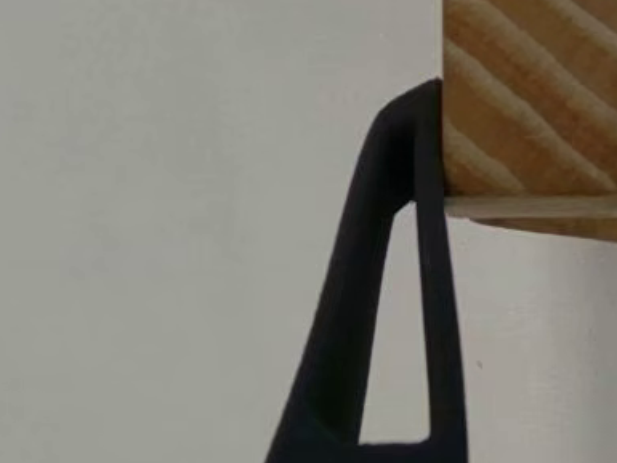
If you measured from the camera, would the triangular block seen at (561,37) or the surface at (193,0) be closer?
The triangular block seen at (561,37) is closest.
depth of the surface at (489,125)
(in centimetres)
Estimated at 10 cm.
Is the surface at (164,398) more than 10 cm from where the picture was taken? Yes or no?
yes
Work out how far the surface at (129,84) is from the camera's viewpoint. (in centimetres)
It's about 21 cm away.
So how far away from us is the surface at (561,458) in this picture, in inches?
I'd say 9 in.
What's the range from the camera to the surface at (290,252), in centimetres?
22 cm from the camera.
